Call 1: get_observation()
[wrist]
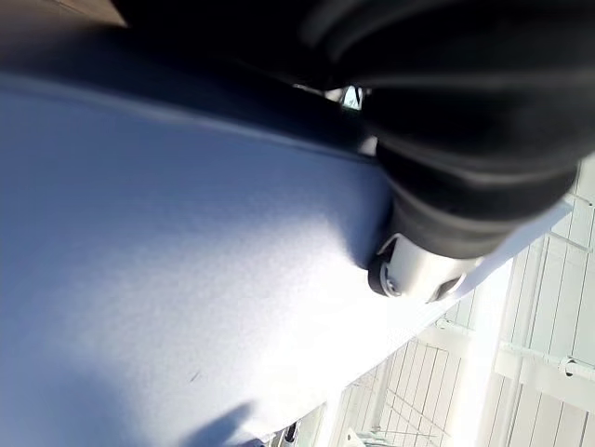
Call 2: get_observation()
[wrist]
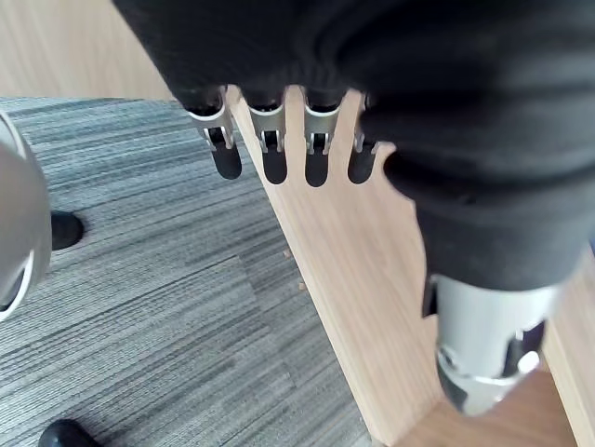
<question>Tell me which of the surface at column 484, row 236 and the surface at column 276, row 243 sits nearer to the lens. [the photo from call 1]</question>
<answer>the surface at column 484, row 236</answer>
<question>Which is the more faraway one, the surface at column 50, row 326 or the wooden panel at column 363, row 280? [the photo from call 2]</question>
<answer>the wooden panel at column 363, row 280</answer>
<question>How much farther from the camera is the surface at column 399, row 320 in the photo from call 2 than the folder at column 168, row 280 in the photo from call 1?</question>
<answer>57.7cm</answer>
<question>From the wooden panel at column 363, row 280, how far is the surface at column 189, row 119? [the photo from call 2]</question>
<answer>51.1cm</answer>
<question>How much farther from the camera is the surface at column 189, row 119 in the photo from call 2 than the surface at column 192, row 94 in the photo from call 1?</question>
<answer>53.0cm</answer>
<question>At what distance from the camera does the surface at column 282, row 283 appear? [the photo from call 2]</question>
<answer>62.0cm</answer>
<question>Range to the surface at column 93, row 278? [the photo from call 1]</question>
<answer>7.0cm</answer>
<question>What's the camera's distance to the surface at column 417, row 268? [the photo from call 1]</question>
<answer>7.7cm</answer>
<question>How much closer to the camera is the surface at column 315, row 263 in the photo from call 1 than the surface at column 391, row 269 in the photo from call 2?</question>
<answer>57.3cm</answer>
